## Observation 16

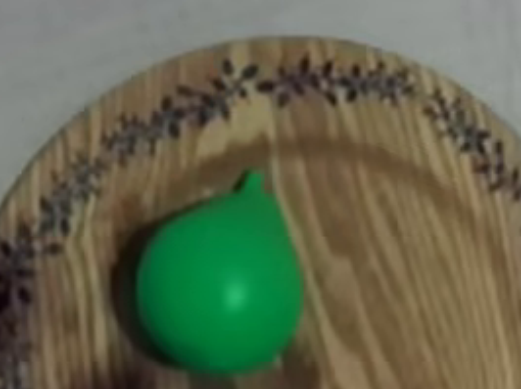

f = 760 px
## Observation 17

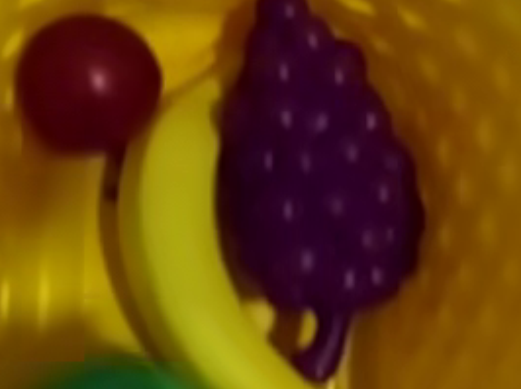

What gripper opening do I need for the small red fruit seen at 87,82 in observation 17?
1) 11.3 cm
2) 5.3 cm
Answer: 2
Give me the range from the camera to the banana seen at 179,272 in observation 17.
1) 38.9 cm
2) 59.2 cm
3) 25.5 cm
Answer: 3
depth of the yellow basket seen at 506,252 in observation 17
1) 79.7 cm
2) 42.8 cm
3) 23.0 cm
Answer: 3
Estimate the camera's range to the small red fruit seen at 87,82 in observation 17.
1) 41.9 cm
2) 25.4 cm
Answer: 2
